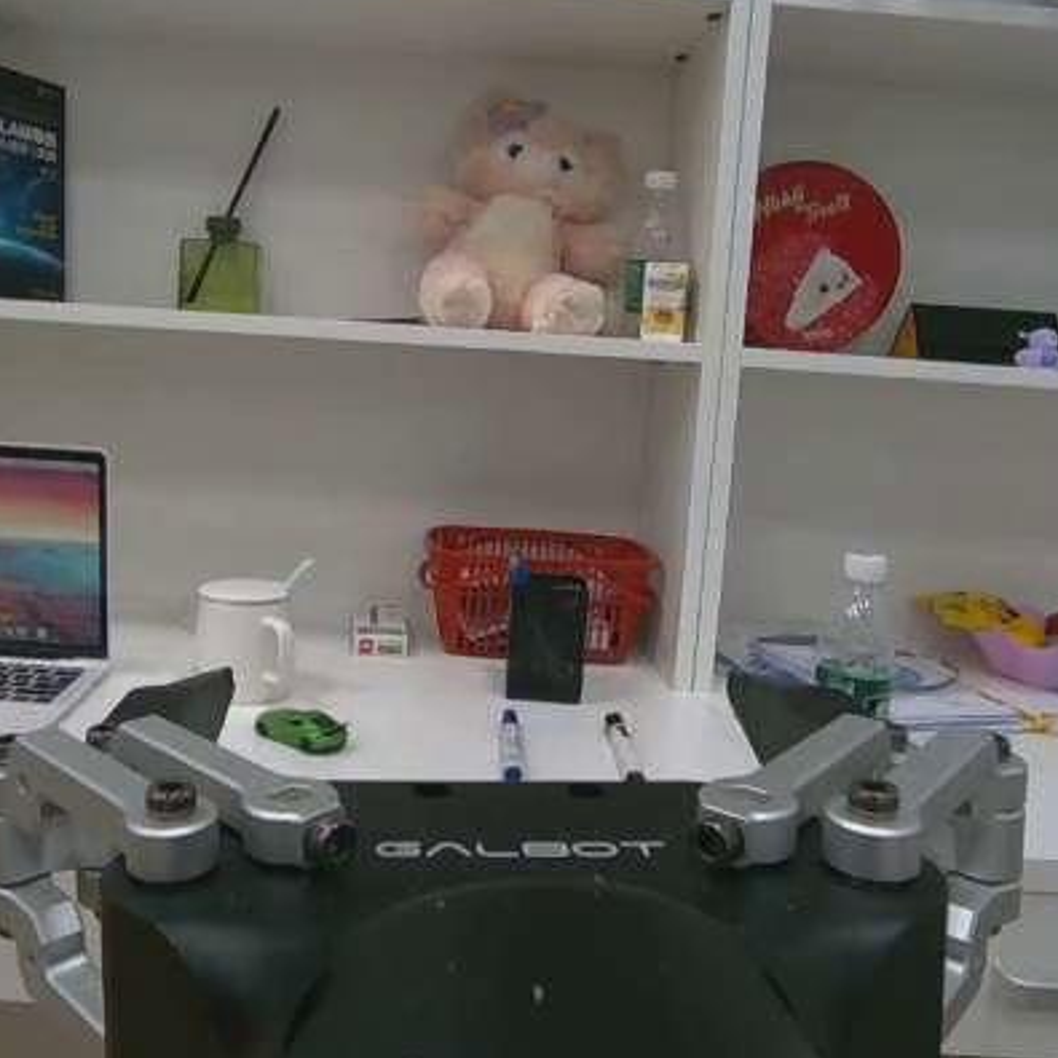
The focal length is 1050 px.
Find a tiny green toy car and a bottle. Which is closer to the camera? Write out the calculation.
Tiny green toy car: pixel (304, 729), depth ≈ 79.6 cm
Bottle: pixel (654, 274), depth ≈ 100.9 cm
Depths: 79.6 < 100.9
Closer to the camera: tiny green toy car
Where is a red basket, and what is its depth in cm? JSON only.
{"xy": [464, 574], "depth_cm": 105.9}
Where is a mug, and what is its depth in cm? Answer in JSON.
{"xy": [245, 630], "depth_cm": 88.6}
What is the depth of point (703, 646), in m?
1.003
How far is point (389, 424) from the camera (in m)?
1.221
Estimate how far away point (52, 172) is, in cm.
116.4
